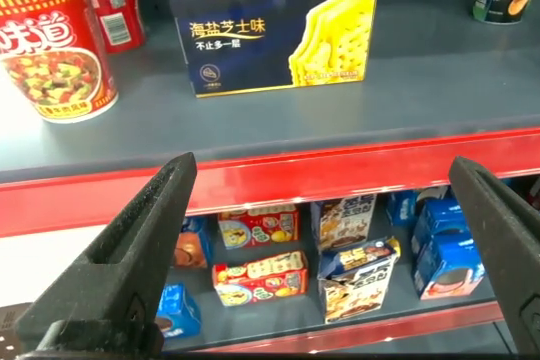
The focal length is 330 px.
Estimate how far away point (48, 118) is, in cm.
25.7
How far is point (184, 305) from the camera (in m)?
0.47
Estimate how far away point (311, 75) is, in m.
0.29
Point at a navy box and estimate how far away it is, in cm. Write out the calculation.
Location: (276, 45)
Edges: (182, 49), (369, 49)
Span in the image = 369 − 182 = 187 px
Actual span ≈ 15.2 cm
Distance from the camera = focal length × actual span / span in the image = 330 × 15.2 / 187 = 26.8 cm
